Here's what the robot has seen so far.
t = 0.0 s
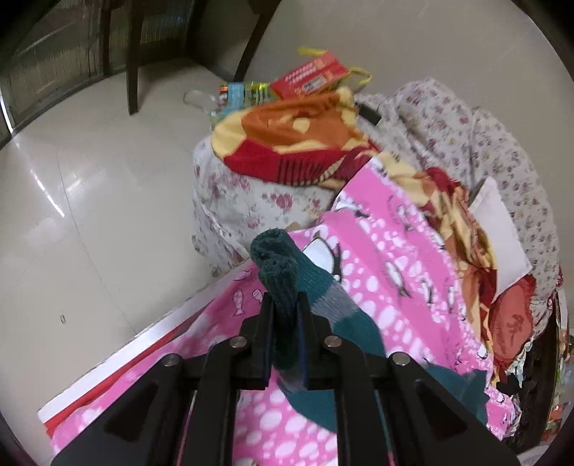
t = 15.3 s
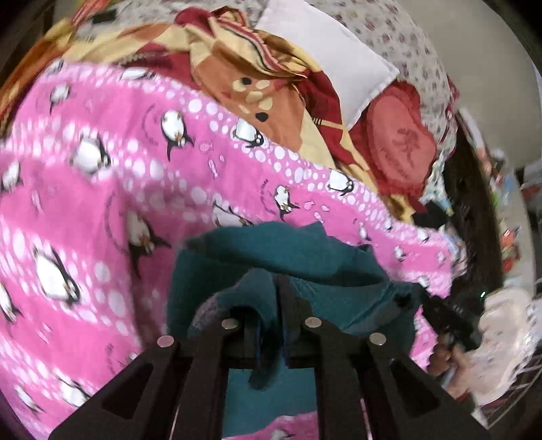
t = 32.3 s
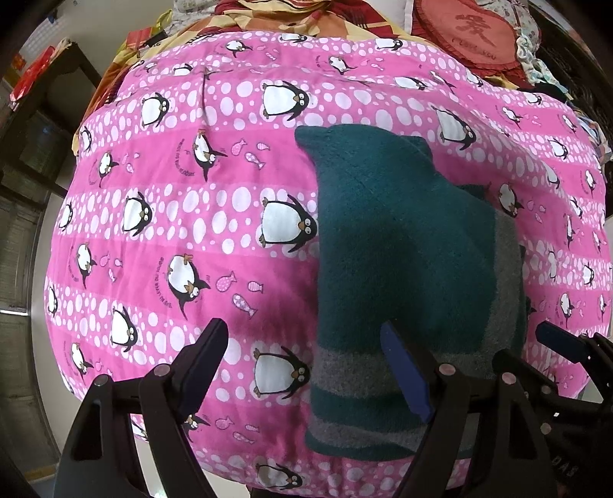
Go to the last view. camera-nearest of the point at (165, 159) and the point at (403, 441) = point at (403, 441)
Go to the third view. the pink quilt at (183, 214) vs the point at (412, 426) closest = point at (412, 426)
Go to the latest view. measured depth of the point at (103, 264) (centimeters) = 21.6
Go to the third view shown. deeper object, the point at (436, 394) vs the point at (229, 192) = point at (229, 192)
